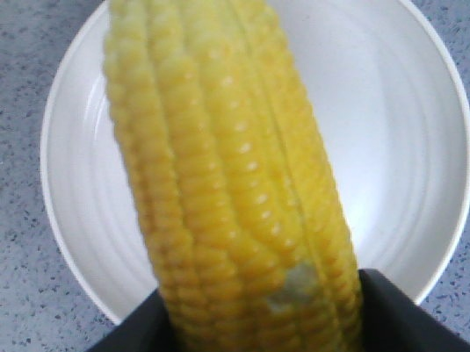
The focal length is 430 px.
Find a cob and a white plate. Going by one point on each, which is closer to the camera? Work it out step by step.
Cob: pixel (244, 230), depth ≈ 8.3 cm
White plate: pixel (378, 69), depth ≈ 20.2 cm
Compare the depths: 8.3 < 20.2
Answer: cob
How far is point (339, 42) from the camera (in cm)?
20.5
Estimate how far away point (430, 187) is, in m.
0.198
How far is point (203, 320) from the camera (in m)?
0.090
